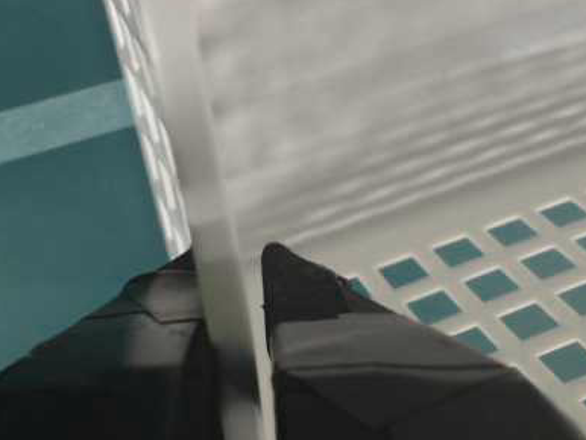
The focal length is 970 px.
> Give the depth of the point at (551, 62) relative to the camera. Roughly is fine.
~0.25 metres
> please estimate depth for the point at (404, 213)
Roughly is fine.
~0.25 metres
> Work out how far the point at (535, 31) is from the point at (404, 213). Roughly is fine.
~0.06 metres
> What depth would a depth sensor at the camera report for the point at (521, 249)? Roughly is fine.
~0.25 metres
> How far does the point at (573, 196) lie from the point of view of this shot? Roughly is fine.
~0.26 metres
